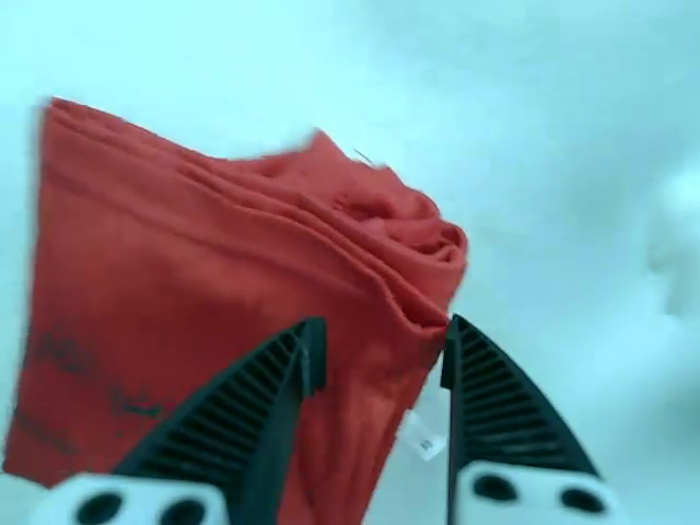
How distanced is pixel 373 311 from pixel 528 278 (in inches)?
2.83

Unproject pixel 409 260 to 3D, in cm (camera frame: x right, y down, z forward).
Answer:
(1.9, 0.1, 13.5)

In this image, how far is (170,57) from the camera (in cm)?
15.5

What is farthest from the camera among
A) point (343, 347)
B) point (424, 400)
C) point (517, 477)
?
point (424, 400)

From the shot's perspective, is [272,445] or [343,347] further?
[343,347]

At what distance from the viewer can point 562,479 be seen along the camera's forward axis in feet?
0.25

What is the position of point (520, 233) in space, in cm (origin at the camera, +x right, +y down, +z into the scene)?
(6.3, -0.8, 17.3)

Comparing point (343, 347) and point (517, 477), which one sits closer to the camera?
point (517, 477)

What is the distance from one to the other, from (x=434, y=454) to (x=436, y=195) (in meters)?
0.11

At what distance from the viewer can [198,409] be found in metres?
0.10

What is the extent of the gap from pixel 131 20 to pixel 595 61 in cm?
14.1

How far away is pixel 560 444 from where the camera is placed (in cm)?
8.4

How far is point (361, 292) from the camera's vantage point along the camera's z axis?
13.7 centimetres

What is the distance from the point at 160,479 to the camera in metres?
0.08

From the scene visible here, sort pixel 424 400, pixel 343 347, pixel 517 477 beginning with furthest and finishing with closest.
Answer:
pixel 424 400 > pixel 343 347 > pixel 517 477

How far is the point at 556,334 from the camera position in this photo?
0.19 metres

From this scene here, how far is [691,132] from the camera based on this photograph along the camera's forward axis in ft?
0.52

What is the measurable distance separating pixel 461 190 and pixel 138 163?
101 millimetres

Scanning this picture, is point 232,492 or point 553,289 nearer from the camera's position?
point 232,492

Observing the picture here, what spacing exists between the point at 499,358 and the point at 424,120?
8.4cm

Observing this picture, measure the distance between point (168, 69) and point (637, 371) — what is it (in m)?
0.20

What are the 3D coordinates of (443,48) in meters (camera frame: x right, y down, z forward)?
(0.032, -0.063, 0.152)

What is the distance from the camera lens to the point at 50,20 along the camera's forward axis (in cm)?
15.2
